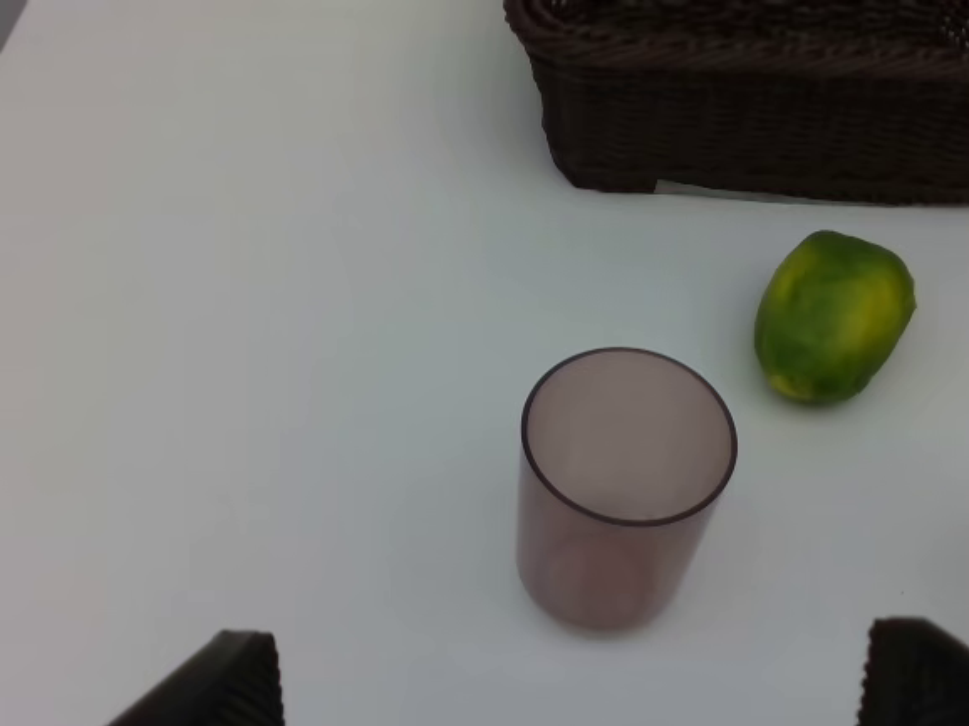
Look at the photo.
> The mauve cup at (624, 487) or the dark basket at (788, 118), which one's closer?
The mauve cup, I think.
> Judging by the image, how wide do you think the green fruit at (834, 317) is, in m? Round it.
Just about 0.06 m.
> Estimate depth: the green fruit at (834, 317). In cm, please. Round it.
Approximately 43 cm.
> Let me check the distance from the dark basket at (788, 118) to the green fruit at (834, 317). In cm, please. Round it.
Approximately 12 cm.
